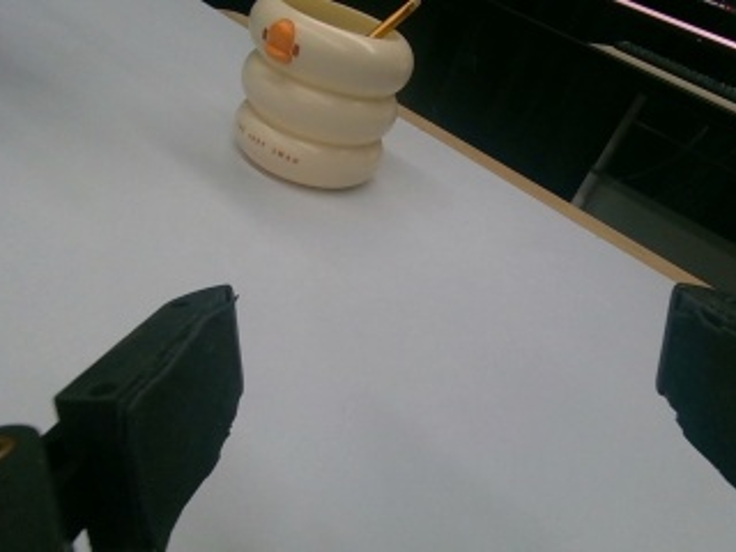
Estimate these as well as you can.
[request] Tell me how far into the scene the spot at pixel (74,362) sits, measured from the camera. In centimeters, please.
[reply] 18.4 cm
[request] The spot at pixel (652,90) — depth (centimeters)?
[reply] 105.5 cm
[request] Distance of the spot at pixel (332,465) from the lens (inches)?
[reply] 7.1 in
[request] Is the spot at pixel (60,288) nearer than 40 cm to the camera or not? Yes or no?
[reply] Yes
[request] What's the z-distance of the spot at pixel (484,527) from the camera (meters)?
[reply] 0.177 m
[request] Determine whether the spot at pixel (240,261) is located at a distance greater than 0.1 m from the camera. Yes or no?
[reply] Yes
